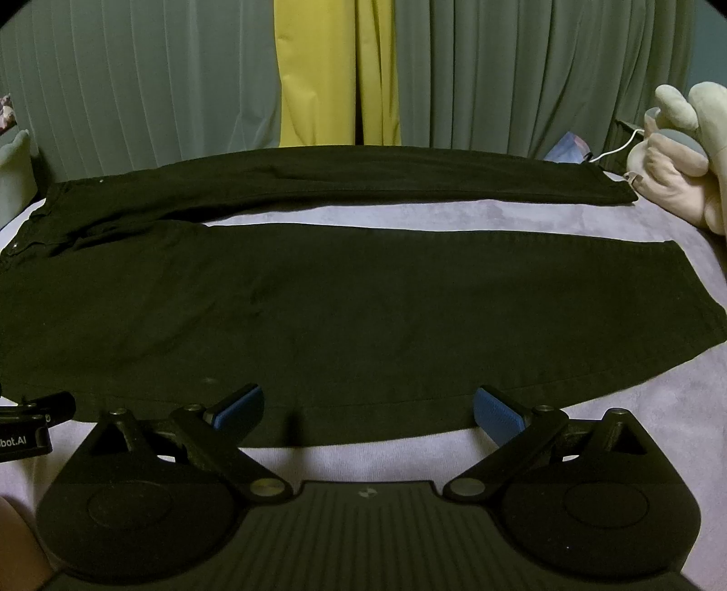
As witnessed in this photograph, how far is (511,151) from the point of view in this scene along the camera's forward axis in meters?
1.086

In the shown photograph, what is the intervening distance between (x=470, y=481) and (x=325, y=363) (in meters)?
0.155

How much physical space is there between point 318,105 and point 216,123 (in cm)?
37.4

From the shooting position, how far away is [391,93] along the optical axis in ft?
3.091

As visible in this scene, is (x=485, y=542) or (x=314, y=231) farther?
(x=314, y=231)

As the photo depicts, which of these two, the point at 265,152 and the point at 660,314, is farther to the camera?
the point at 265,152

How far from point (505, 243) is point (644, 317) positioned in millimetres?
154

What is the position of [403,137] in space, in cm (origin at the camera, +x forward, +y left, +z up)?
(104.9, -10.9, 60.1)

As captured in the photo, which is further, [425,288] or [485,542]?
[425,288]

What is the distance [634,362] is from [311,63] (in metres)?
1.045

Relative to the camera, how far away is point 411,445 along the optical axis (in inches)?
7.00

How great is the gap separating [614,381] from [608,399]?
1.6 cm

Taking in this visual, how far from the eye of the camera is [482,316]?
0.236m

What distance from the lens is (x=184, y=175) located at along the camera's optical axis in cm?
39.1

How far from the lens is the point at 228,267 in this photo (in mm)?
268

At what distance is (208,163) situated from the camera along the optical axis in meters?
0.431

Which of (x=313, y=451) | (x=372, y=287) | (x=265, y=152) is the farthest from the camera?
(x=265, y=152)

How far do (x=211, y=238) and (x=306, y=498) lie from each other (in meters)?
0.299

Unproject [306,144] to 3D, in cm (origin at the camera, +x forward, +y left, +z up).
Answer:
(95.2, 20.1, 52.4)

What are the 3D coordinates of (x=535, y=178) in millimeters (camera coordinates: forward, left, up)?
(389, -219, 179)

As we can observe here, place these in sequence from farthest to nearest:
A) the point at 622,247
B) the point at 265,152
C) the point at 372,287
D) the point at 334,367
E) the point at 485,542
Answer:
the point at 265,152
the point at 622,247
the point at 372,287
the point at 334,367
the point at 485,542

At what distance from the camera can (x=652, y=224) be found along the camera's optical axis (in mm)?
349

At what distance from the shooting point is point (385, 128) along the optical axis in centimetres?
101.6
